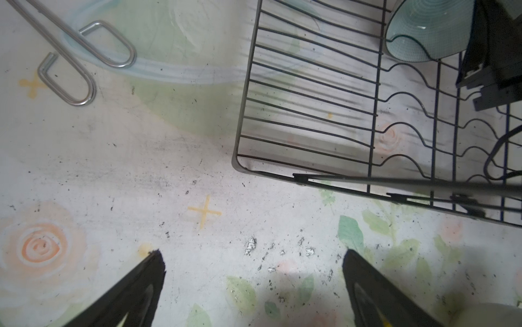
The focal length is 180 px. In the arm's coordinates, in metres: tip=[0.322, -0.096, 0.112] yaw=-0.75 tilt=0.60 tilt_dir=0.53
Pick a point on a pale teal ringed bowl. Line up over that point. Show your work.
Pale teal ringed bowl: at (429, 30)
Going straight down, the gripper lands at: (234, 220)
Gap right in the picture ≈ 0.230 m
Gap up in the picture ≈ 0.206 m
Picture right, in the arm's axes = (cos(yaw), sin(yaw)) = (cos(-0.75), sin(-0.75)) = (0.732, -0.682)
Picture up, in the arm's axes = (-sin(yaw), cos(yaw)) = (0.682, 0.732)
Move = gap right × picture right + gap up × picture up = 0.230 × (0.732, -0.682) + 0.206 × (0.682, 0.732) = (0.309, -0.006) m
Target = tip + move = (0.322, -0.096) + (0.309, -0.006) = (0.631, -0.102) m
Distance to move = √(0.309² + (-0.006)²) = 0.309 m
Lined up to begin with (within 0.02 m)? 0.309 ≥ 0.02, so no
